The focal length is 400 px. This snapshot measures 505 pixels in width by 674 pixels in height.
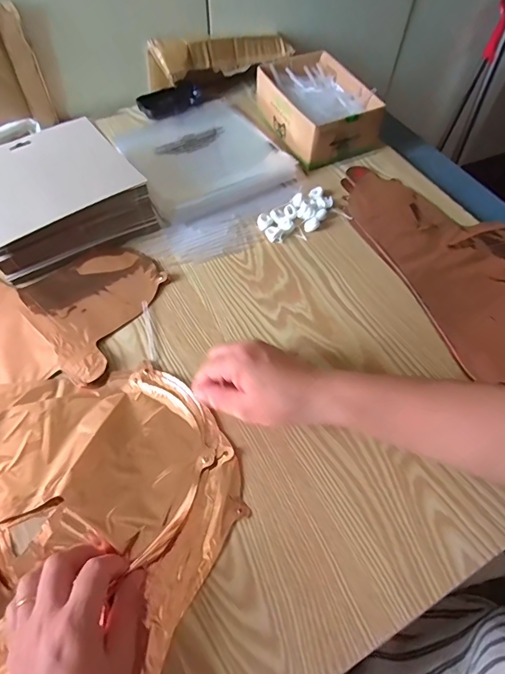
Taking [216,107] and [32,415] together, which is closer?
[32,415]

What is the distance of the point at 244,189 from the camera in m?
0.576

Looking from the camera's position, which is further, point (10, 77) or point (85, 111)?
point (85, 111)

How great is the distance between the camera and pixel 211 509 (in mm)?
361

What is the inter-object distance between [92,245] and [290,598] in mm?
446

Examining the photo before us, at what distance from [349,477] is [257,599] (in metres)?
0.129

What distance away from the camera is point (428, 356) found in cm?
45.0

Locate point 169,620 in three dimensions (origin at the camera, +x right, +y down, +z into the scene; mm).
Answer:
(-65, 223, 317)

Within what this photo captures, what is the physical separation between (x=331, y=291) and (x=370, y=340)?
0.263ft

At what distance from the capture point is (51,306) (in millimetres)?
475

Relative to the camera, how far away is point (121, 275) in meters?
0.502

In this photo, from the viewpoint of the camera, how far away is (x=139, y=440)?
0.392 metres

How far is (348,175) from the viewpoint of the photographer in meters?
0.618

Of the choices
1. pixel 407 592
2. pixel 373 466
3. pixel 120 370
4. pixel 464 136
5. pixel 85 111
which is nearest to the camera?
pixel 407 592

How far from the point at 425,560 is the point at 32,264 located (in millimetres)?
520

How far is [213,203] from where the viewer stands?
562mm

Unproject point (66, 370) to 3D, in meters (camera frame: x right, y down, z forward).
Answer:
(-0.197, 0.036, 0.429)

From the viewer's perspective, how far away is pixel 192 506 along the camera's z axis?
362mm

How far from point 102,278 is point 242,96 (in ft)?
1.536

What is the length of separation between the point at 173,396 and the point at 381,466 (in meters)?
0.215

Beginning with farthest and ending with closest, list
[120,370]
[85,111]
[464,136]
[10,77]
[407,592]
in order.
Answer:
[464,136], [85,111], [10,77], [120,370], [407,592]

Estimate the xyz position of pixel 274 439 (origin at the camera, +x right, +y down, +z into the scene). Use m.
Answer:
(0.021, 0.101, 0.397)
